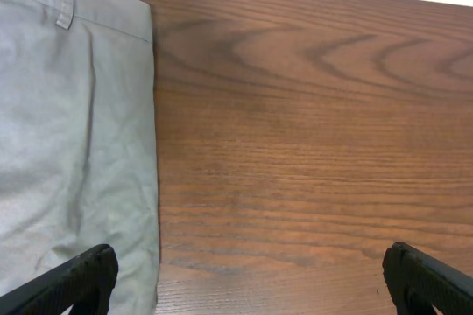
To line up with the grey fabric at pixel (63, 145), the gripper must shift left.
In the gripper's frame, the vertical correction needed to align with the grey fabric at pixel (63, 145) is 1.0 in down.
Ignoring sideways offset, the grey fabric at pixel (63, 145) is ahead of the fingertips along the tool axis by 6.0 in.
